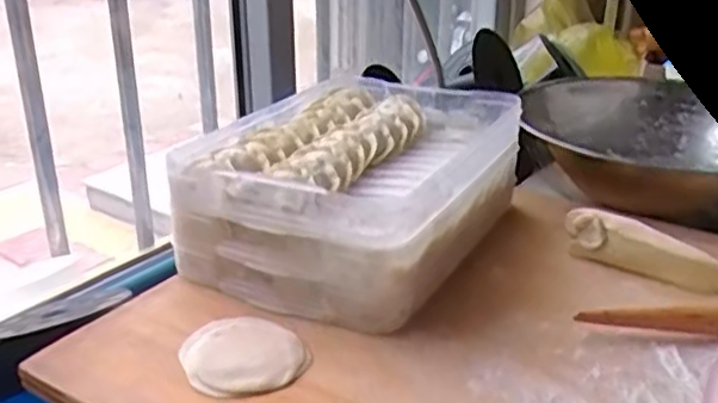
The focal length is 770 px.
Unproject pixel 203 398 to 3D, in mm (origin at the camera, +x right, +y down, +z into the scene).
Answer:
(-91, 116, 451)

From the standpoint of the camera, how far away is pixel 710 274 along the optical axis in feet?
1.823

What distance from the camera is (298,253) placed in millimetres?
519

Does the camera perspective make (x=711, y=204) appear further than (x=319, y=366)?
Yes

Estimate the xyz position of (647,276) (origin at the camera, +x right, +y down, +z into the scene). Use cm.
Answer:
(21.7, 5.6, 57.9)

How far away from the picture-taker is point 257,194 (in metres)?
0.530

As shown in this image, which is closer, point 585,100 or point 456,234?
point 456,234

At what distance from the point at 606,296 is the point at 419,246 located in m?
0.154

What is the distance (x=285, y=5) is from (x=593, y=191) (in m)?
0.383

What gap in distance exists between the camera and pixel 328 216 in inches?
19.61

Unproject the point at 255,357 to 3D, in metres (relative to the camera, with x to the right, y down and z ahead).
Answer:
(-0.064, 0.097, 0.478)

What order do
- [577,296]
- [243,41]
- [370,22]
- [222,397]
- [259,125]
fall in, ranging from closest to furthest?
[222,397] < [577,296] < [259,125] < [243,41] < [370,22]

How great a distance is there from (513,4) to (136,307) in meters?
0.884

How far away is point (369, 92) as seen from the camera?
733mm

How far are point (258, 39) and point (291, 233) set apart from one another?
39.8 cm

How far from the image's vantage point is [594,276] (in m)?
0.588

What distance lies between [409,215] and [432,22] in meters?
0.940

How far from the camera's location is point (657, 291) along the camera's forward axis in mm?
557

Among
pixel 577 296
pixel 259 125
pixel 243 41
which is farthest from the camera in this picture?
pixel 243 41

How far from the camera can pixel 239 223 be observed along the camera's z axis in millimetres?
542

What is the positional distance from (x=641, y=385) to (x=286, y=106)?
1.234 feet

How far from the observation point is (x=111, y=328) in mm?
526

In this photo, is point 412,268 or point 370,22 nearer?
point 412,268
